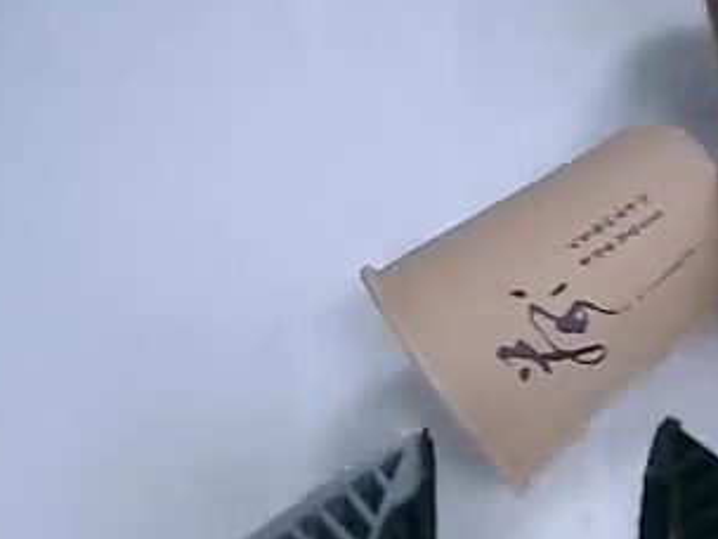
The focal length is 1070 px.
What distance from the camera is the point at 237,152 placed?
1.235 feet

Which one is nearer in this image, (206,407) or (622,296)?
(622,296)

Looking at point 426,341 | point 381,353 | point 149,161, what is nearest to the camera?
point 426,341

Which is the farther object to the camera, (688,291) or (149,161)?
(149,161)

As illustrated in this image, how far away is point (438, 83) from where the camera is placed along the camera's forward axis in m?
0.347

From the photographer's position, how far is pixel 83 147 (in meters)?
0.411

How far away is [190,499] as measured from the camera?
13.17 inches

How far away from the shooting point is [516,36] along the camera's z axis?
33.9cm

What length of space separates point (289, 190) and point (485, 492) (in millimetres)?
127

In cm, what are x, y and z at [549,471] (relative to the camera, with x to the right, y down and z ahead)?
(5.0, 5.3, 27.9)

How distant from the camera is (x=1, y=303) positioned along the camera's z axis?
0.403 m

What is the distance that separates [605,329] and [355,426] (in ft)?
0.337

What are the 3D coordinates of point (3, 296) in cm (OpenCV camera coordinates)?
(-12.7, 1.0, 40.3)

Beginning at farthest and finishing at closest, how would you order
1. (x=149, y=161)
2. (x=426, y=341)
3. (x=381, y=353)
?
(x=149, y=161) → (x=381, y=353) → (x=426, y=341)

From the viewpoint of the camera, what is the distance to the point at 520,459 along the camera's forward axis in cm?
24.1

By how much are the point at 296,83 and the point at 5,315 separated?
13.3 centimetres

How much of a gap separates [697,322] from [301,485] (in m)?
0.129

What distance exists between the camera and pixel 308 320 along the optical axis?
0.338 metres

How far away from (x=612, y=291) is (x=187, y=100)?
209 millimetres

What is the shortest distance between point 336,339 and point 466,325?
0.100 metres

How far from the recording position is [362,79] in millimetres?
363

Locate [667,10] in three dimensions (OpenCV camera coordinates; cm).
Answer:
(9.3, -7.8, 31.7)
